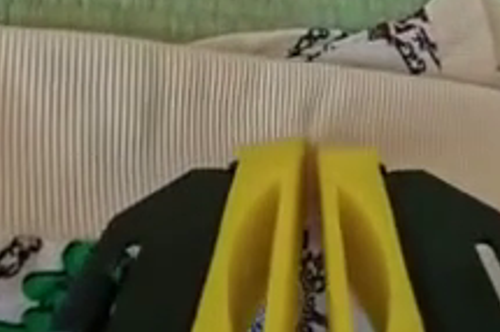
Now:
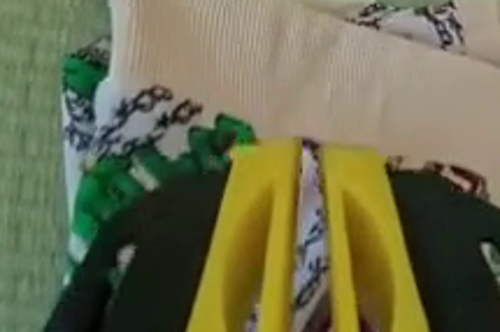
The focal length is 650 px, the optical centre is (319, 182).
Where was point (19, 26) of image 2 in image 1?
out of view
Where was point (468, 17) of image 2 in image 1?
[445, 28]
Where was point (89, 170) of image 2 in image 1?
out of view
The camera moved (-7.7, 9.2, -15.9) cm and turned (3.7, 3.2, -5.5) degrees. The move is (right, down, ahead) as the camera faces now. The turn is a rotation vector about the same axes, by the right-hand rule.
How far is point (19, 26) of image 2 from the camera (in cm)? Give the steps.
In image 1: out of view, so can't triangulate
Depth ≈ 45.4 cm
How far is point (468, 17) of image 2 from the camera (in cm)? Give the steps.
In image 1: (445, 28)
Lens distortion: too large to triangulate
Depth ≈ 68.6 cm
